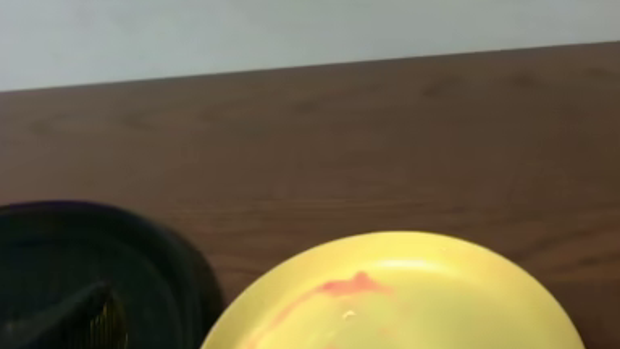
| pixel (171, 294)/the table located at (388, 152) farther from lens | The table located at (388, 152) |
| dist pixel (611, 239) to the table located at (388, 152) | 19.1 centimetres |
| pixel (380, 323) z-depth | 29.7 centimetres |
